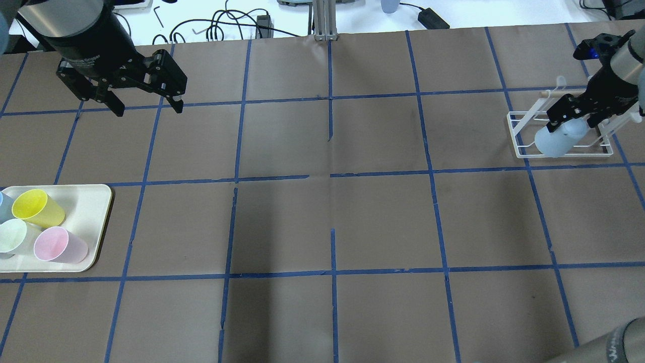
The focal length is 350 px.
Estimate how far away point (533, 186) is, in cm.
84.2
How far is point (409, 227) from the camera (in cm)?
82.1
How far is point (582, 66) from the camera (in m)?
0.982
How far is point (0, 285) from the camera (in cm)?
81.0
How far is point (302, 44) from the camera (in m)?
1.070
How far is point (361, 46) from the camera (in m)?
1.051
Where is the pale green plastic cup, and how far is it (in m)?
(16, 235), 0.815 m
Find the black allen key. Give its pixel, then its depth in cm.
(154, 10), 128.9 cm
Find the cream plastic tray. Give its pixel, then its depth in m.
(85, 207), 0.878 m
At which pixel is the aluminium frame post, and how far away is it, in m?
(325, 22), 1.003 m
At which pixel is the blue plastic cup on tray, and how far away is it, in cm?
(6, 214), 81.9 cm
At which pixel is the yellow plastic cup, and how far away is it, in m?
(35, 206), 0.843 m
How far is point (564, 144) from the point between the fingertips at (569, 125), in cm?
4.3
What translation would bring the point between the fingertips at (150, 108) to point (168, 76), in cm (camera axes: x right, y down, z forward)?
6.2, -2.4, -7.9
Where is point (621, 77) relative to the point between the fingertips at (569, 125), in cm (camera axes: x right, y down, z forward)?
-3.5, -5.3, -17.0
